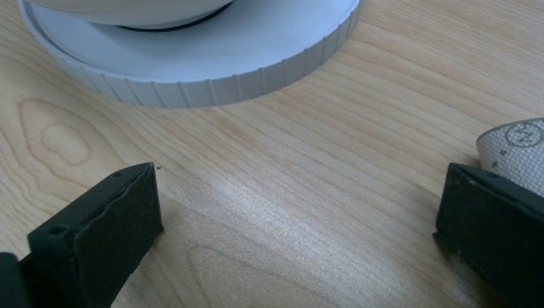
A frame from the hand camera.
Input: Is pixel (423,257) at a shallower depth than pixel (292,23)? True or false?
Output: True
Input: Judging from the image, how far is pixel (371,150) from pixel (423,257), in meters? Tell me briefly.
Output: Roughly 0.040 m.
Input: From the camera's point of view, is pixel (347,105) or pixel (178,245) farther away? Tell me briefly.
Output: Pixel (347,105) is farther.
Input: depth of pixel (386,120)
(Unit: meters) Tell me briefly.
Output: I'd say 0.114 m.
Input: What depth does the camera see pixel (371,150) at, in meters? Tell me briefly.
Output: Estimated at 0.108 m.
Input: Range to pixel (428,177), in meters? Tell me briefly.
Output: 0.103 m or so.
